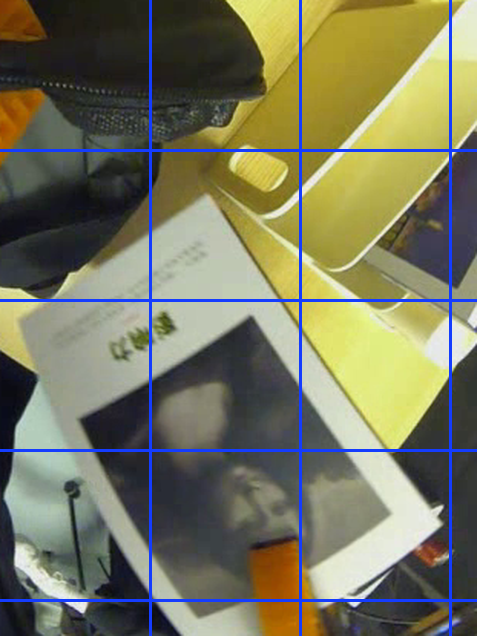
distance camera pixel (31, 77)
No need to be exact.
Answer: ~10 cm
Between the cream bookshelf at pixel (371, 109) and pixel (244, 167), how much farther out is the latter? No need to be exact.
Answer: ~12 cm
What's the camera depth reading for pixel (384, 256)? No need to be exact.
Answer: ~40 cm
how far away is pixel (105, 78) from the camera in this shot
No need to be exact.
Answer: ~12 cm
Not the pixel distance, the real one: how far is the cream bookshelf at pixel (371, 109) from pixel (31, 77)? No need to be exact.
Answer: ~27 cm
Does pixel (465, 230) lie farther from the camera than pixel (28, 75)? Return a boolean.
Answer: true
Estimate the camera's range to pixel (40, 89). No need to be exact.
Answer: ~11 cm
